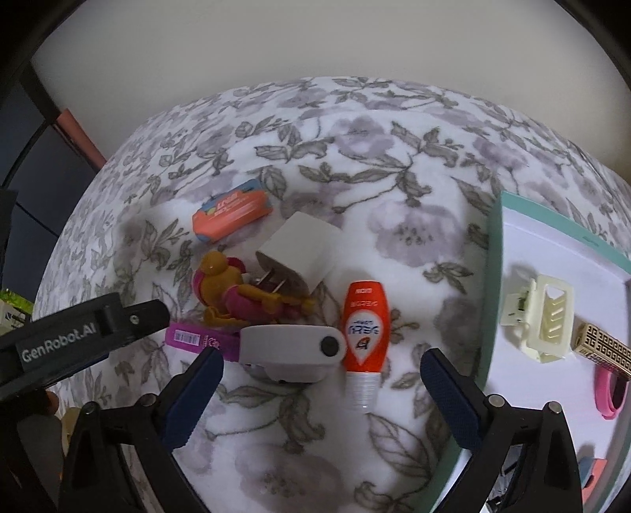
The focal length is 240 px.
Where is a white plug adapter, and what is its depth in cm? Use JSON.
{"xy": [303, 252], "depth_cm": 14.3}
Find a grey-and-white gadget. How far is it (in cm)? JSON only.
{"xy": [292, 349], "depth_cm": 10.6}
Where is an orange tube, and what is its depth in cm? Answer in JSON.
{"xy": [364, 327], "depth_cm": 12.8}
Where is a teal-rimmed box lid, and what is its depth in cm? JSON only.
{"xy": [494, 276], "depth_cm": 12.2}
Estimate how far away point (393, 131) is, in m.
0.210
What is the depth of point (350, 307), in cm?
13.7
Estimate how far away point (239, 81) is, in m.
0.358
